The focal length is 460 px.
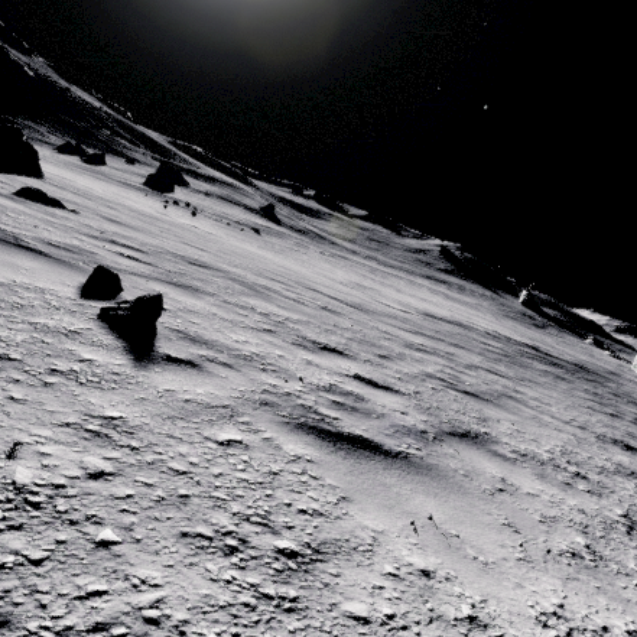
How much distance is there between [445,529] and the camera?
2.40 meters

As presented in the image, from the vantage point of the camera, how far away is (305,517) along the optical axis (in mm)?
2058

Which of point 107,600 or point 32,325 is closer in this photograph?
point 107,600

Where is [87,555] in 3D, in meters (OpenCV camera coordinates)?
(-0.67, 0.70, 1.46)

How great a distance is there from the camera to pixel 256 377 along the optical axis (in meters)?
3.74

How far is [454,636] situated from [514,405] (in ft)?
20.7

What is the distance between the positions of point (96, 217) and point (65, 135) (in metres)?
42.2

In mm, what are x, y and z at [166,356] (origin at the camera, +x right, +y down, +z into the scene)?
(-1068, 271, 3470)

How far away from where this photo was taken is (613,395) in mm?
16212

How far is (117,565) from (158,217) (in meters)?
15.9

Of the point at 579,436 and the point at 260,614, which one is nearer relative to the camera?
the point at 260,614

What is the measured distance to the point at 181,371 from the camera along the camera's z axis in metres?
3.26

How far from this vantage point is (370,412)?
3971 millimetres

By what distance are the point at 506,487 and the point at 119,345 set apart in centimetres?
298

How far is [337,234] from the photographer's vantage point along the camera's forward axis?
75.3m

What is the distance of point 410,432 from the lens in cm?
384

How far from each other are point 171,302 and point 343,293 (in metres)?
9.68

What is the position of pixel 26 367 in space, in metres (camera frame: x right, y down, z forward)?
(-1.46, 0.25, 2.53)

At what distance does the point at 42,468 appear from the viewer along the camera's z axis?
1793 millimetres

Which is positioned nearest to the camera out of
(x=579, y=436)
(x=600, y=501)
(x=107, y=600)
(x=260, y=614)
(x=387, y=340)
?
(x=107, y=600)

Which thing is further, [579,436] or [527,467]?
[579,436]

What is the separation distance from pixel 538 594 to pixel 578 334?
71166mm

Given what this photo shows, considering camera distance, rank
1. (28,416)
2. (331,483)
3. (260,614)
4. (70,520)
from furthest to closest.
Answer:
(331,483) → (28,416) → (70,520) → (260,614)
